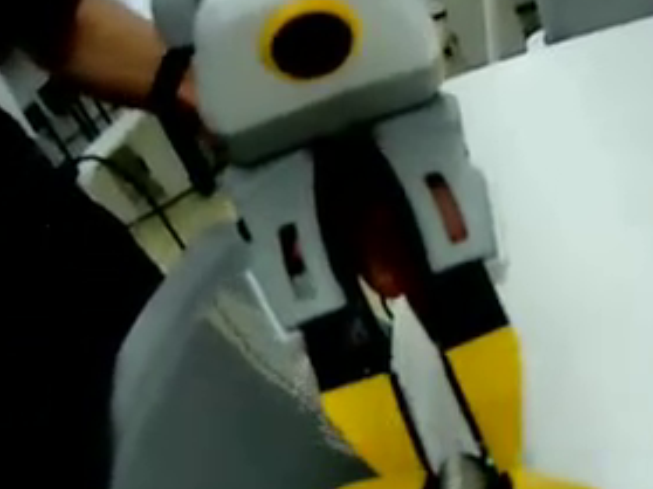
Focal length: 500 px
Question: Seen from the camera, which is farther off, the surface at 612,33 or the surface at 649,335?
Answer: the surface at 612,33

Question: what depth is the surface at 450,50 at
Answer: 3.215 m

Question: In this image, which is closer: the surface at 251,141 or the surface at 256,389?
Answer: the surface at 251,141

Question: If I'm looking through this camera, how far away is the surface at 509,94?
Answer: 0.606 m

Question: Please estimate how far the surface at 579,230 lies from the surface at 612,33.
Answer: 0.466 m

Question: Measure the straight-line distance from the surface at 509,94 to the surface at 649,335.
Answer: 0.442 m

Question: What's the z-distance of the surface at 579,230 from the camera?
Answer: 0.357 m

Question: How far does the surface at 251,141 sit from the surface at 450,50?
Answer: 3.451 m

